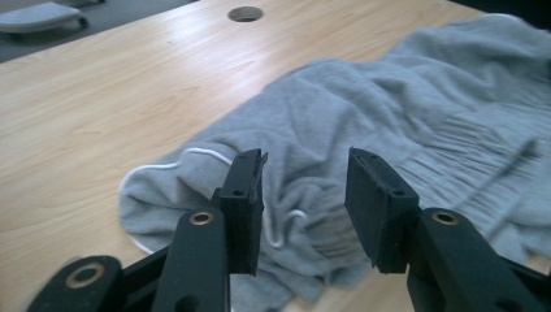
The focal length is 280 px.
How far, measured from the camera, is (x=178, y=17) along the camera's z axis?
38.7 centimetres

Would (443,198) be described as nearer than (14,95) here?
Yes

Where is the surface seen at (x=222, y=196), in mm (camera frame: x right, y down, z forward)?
(-14, 11, 73)

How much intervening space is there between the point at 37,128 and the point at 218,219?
276 mm

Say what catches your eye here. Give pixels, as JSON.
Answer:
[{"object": "thin white cord", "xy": [205, 151]}]

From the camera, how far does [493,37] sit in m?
0.23

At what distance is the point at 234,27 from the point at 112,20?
1.68 m

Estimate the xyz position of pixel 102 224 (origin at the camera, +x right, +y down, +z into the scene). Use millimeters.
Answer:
(-118, 47, 191)

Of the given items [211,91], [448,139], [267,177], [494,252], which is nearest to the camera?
[494,252]

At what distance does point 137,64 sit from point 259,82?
0.14 meters

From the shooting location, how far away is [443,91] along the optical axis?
0.22 metres

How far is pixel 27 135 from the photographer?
9.67 inches

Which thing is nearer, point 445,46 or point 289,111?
point 289,111

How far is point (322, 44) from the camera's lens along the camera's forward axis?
0.34 m

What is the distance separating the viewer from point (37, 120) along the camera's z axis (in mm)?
258

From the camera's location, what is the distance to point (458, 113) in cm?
19.9

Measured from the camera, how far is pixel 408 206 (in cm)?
7.2

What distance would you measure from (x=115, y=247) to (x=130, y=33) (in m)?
0.30
